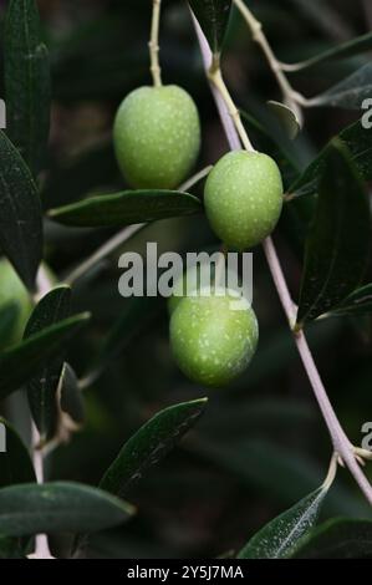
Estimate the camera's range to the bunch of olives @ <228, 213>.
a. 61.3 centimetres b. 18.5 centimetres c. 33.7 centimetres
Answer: c. 33.7 centimetres
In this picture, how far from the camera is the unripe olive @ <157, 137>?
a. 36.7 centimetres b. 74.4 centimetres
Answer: a. 36.7 centimetres
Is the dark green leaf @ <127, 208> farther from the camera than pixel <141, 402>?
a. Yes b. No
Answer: b. No
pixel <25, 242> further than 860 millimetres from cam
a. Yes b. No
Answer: b. No
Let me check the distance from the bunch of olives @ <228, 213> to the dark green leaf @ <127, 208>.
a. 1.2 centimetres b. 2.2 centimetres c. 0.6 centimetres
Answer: b. 2.2 centimetres
